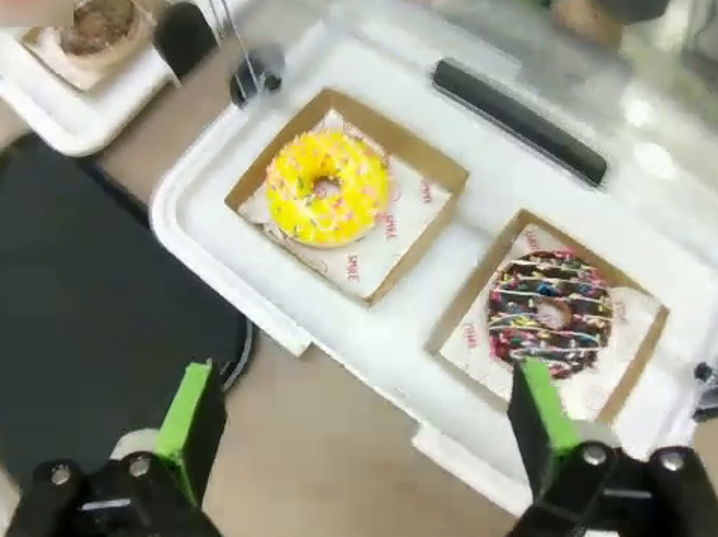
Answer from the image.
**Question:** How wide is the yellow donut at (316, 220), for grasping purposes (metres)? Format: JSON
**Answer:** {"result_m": 0.091}

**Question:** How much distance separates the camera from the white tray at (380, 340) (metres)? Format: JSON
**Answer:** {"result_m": 0.390}

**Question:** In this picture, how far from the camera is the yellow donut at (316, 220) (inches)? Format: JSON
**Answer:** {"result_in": 15.6}

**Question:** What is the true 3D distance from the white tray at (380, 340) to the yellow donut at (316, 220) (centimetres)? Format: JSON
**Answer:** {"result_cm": 10.0}

